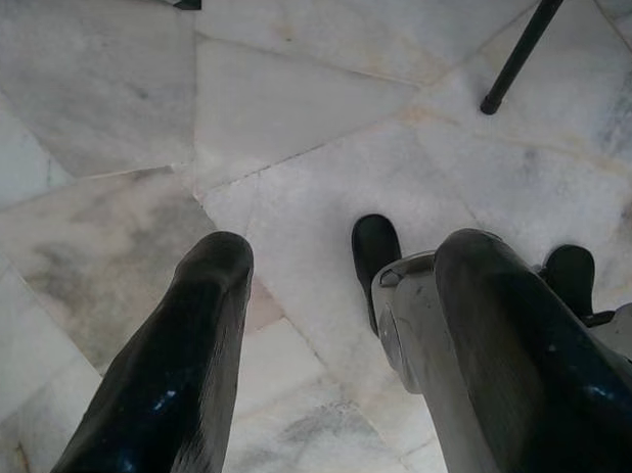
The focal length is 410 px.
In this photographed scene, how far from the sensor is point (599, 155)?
602 mm

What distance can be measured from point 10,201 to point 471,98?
2.369 feet

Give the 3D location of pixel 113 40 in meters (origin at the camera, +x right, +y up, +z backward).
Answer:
(-0.301, 0.292, -0.615)

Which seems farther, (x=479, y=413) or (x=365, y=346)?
(x=365, y=346)

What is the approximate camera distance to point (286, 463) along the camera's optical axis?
0.67 m

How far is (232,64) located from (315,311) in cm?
38.8

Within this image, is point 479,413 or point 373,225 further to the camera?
point 373,225

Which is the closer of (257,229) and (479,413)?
(479,413)

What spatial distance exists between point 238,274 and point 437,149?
0.58 metres

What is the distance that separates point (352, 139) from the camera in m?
0.61

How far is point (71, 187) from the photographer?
63.9cm

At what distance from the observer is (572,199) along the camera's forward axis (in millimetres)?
609

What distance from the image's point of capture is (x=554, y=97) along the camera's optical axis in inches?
23.52

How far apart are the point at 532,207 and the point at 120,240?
0.62 m

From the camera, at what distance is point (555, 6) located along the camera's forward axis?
0.45 meters

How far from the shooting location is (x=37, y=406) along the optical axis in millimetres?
688

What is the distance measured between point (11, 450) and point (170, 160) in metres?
0.57

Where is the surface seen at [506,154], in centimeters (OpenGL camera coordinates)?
(27.9, 11.9, -60.7)

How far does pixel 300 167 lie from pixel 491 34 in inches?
13.09

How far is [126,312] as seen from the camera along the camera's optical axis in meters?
0.66

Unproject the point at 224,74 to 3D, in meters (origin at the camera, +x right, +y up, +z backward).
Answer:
(-0.134, 0.239, -0.612)
